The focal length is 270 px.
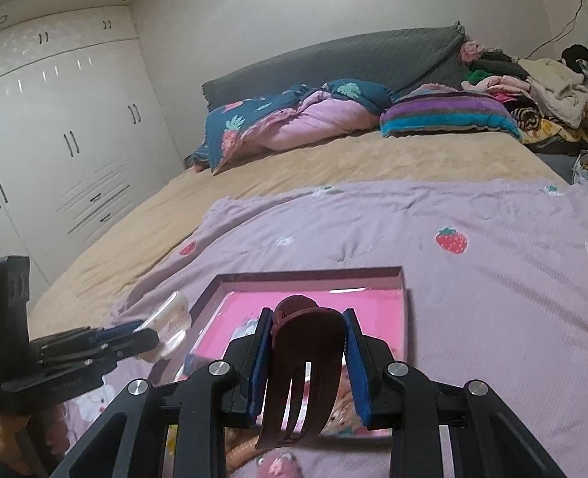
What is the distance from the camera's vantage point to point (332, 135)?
1.248 metres

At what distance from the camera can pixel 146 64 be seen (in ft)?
7.280

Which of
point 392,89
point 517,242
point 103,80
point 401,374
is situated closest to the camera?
point 401,374

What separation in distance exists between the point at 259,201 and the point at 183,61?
2397 mm

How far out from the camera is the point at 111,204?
80.59 inches

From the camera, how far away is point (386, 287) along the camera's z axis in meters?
0.358

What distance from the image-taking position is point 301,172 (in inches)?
36.89

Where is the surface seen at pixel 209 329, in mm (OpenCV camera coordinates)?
(-134, 139, 395)

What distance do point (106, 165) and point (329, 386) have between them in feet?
8.684

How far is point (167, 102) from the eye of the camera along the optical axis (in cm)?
243.1

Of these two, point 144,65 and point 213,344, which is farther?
point 144,65

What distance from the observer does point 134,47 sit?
6.658 feet

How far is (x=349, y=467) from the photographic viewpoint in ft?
0.583

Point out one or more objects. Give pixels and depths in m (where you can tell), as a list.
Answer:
- grey headboard cushion (354,56): 1.617 m
- bed (354,167): 0.827 m
- white wardrobe (53,136)

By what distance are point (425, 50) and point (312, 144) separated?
1.187 m

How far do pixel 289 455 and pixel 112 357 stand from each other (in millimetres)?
185

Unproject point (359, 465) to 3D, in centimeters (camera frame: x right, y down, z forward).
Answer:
(5.7, 20.3, 17.6)

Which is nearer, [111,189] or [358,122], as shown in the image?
[358,122]
